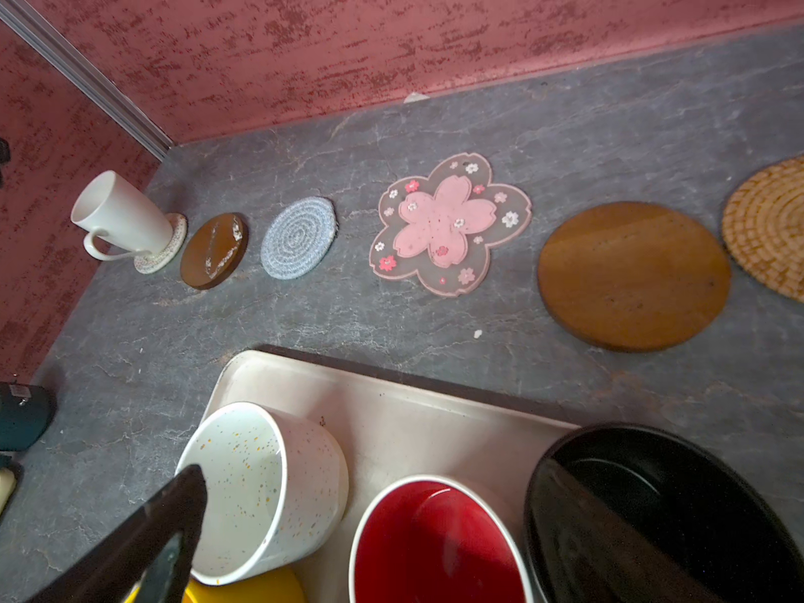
If I put my fingers on the left side of the red-lined cup located at 432,549, from the camera's view, are they between the red-lined cup located at 432,549 and the speckled cup located at 268,457? Return JSON.
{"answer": "yes"}
For a loop over y counting up from 0 in top-left-origin pixel coordinates, which is reached first, the red-lined cup located at 432,549 or the speckled cup located at 268,457? Return JSON.
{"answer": "the speckled cup"}
Working up from the photo's lower edge, would the red-lined cup located at 432,549 be met sooner than the speckled cup located at 268,457? Return JSON.
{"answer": "yes"}
